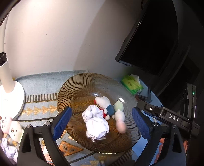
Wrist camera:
Depth to the crumpled paper ball at pixel [97, 129], please. Roughly is fine.
Answer: 163 millimeters
Which is closest to the camera between the spot at pixel [87, 137] and the spot at pixel [51, 46]?
Answer: the spot at pixel [87, 137]
Compute the norm of the vector from the crumpled paper ball at pixel [97, 129] to the spot at pixel [84, 95]. Roughly is fine.
Answer: 140 millimeters
In three-dimensional space, how far apart are the spot at pixel [87, 137] and the spot at pixel [103, 77]? Roughly is fine.
Answer: 224 millimeters
